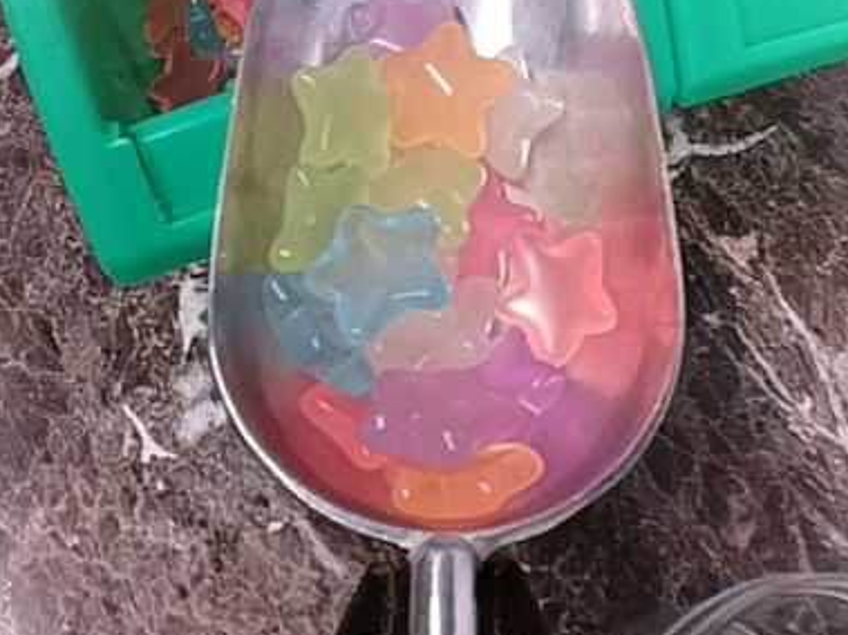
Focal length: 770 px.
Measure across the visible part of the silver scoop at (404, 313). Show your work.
True size: about 6.2 cm
Endpoints: (211, 313), (681, 313)
Apparent size = 681 - 211 = 470 px
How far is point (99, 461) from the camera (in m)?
0.163
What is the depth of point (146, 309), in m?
0.187
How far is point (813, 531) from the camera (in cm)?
18.4
